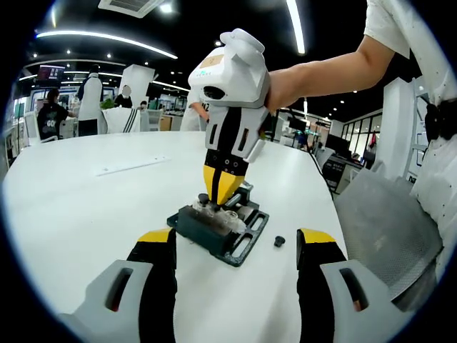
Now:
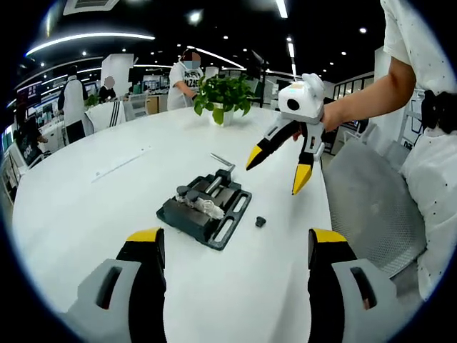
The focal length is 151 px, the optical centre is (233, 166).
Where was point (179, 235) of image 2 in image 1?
[192, 246]
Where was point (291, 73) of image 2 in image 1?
[302, 111]
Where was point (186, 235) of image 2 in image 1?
[199, 247]
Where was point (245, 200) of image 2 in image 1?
[263, 221]
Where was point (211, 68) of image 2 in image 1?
hidden
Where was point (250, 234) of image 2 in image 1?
[268, 253]
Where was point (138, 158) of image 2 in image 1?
[151, 165]
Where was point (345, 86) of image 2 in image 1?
[354, 125]
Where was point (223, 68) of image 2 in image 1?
hidden
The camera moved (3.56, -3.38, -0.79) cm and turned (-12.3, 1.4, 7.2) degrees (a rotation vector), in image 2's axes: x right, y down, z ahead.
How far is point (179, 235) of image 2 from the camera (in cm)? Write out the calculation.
In image 1: (192, 246)
Lens distortion: too large to triangulate
Depth: about 21.9 cm
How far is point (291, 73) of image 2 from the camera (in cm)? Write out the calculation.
In image 1: (302, 111)
Lens distortion: too large to triangulate
Depth: about 462.6 cm
